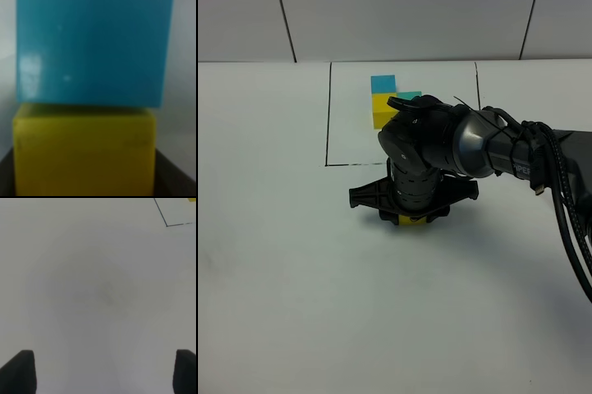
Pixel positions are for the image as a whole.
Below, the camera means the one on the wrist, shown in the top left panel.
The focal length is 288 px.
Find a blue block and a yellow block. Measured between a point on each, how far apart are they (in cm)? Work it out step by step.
Blue block: pixel (93, 38), depth: about 7.7 cm
Yellow block: pixel (84, 153), depth: about 8.4 cm
Offset across the image: about 3.3 cm
Depth offset = 8.4 - 7.7 = 0.7 cm
Distance = sqrt(offset across the image^2 + depth offset^2) = sqrt(3.3^2 + 0.7^2) = 3.4 cm
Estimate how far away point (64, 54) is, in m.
0.08
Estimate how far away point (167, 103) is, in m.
0.12
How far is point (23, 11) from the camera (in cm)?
7.7
